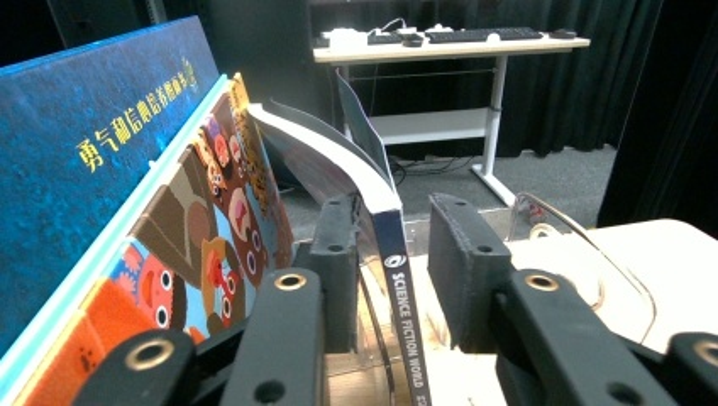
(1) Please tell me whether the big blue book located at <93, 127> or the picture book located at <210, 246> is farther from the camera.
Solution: The picture book
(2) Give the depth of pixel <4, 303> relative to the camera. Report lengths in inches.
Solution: Approx. 2.4in
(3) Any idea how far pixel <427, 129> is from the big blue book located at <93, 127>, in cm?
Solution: Approx. 182.8cm
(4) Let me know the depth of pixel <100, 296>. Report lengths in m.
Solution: Approx. 0.072m
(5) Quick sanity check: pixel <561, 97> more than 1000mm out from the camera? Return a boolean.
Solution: True
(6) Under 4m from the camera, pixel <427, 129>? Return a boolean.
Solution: True
